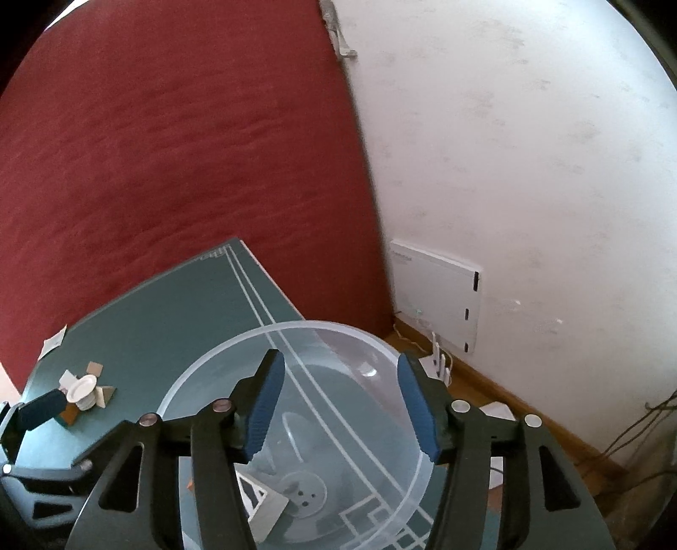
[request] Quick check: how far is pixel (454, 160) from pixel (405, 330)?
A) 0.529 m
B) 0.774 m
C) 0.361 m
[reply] B
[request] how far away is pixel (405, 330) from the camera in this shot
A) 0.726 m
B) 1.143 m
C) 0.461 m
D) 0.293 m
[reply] B
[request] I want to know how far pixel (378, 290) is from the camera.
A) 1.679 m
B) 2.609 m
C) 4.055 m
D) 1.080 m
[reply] D
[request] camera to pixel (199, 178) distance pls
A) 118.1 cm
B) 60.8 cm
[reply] B
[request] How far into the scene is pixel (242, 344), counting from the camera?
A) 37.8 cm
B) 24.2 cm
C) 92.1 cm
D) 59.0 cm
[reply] B
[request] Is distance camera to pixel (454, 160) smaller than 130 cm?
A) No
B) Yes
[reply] B
